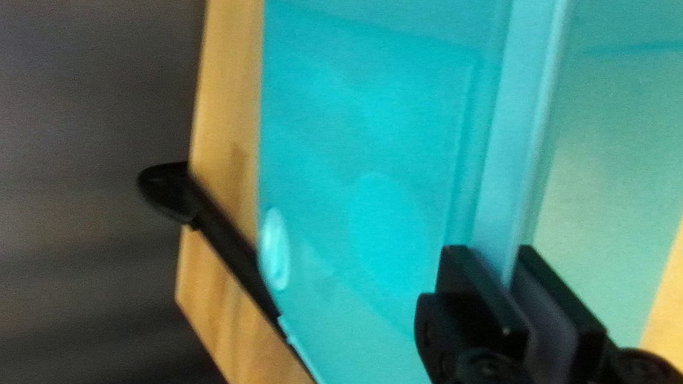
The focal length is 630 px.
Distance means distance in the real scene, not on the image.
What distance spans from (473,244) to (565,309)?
1.13 inches

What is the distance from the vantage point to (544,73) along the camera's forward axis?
135mm

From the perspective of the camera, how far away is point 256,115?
1.576 ft

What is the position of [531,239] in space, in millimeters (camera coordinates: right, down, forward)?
(41, 11, 148)

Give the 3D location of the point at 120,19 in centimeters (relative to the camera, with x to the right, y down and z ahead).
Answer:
(-22.4, -17.5, 62.9)

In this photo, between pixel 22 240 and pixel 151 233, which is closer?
pixel 22 240

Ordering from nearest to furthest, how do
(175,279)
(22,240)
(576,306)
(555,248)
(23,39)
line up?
(576,306) → (555,248) → (23,39) → (22,240) → (175,279)

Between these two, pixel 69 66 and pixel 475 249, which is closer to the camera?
pixel 475 249

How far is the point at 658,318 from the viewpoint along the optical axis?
256 millimetres

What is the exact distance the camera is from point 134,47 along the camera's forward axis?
0.649m

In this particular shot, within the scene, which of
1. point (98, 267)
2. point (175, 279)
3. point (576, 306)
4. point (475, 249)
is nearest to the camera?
point (576, 306)

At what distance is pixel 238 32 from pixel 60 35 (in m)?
0.228

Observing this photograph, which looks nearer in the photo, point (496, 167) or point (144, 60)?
point (496, 167)

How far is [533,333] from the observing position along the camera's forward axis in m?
0.126

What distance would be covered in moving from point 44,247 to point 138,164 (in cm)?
14.4

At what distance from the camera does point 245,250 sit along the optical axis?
49.3 cm

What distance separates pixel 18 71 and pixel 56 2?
3.02 inches

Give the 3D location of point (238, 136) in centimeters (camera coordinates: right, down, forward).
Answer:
(-8.3, -4.4, 50.5)

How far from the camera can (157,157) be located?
720 mm

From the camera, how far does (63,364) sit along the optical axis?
76.0cm

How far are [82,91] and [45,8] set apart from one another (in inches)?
3.49

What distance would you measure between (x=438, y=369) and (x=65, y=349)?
734 millimetres

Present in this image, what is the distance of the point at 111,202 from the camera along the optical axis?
708 mm
